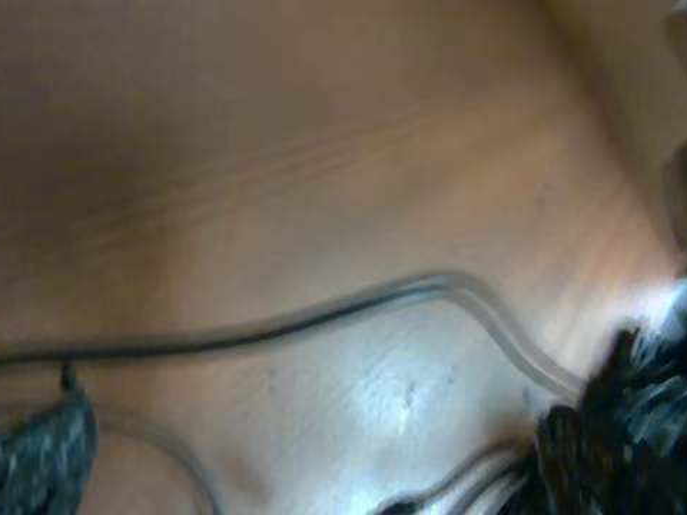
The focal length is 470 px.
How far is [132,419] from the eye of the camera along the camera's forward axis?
0.204 metres

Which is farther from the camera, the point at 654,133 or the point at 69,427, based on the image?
the point at 654,133

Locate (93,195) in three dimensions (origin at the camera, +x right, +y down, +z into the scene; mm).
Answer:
(-121, -30, 220)

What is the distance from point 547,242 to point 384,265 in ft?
0.868

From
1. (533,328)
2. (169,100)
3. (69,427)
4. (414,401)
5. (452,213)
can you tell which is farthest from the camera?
(533,328)

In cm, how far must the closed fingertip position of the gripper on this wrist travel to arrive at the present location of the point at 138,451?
14.7

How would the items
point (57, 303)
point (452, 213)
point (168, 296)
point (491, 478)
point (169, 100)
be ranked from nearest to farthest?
1. point (57, 303)
2. point (168, 296)
3. point (169, 100)
4. point (491, 478)
5. point (452, 213)

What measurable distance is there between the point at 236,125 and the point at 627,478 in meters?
0.269

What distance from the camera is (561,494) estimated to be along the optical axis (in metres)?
0.091

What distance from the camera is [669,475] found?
6.9 cm

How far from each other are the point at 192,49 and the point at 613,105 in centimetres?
74.2

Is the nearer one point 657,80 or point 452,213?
point 452,213

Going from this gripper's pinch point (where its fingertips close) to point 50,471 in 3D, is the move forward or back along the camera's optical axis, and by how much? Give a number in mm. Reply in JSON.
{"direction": "back", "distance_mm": 19}

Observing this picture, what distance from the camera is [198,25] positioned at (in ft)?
0.953

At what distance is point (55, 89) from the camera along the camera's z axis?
222 mm

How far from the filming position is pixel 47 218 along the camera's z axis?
0.671ft

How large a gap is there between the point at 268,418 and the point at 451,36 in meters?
0.448

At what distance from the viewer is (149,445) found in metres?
0.206

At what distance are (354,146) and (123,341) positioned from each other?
0.217m

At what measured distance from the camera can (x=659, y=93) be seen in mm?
732

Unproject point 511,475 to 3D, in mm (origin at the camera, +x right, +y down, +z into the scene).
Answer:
(131, 170, 365)

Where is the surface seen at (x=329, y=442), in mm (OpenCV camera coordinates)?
(-8, 107, 266)

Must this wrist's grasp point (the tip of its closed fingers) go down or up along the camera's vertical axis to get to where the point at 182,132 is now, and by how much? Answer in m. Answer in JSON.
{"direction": "up", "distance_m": 0.105}

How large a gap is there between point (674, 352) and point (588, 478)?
0.082 m

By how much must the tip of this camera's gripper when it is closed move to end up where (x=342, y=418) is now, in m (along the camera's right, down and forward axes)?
(0.003, 0.062, 0.182)

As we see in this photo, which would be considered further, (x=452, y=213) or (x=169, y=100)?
(x=452, y=213)

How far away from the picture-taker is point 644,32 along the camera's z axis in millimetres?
713
